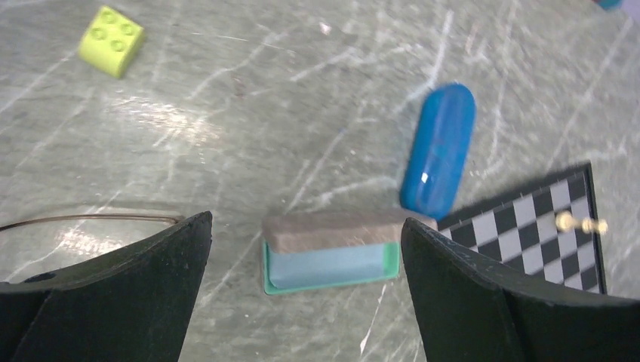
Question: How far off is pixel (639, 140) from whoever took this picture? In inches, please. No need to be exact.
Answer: 21 inches

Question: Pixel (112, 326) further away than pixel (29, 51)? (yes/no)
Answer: No

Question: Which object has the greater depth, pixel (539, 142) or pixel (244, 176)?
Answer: Pixel (539, 142)

